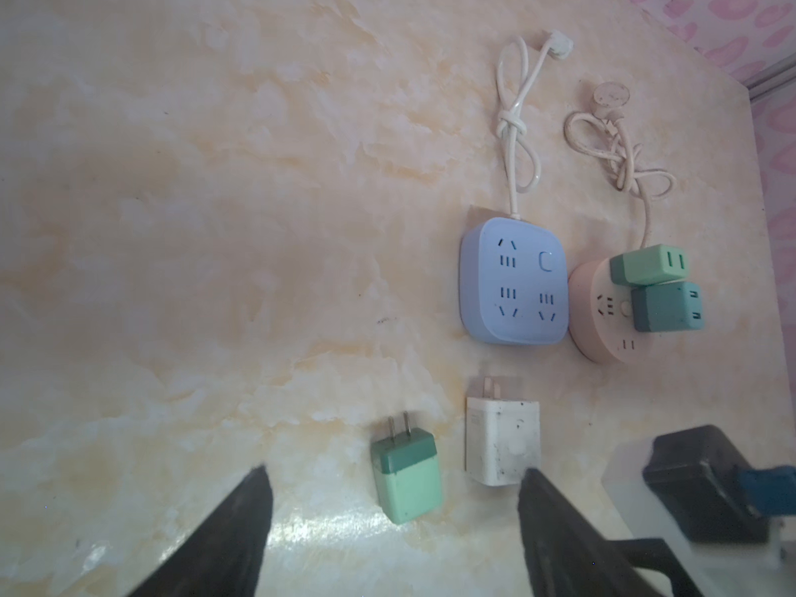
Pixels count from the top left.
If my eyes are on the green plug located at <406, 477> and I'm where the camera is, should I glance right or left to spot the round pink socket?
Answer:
right
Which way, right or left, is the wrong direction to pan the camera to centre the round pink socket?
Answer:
left
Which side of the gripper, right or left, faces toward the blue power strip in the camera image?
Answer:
right
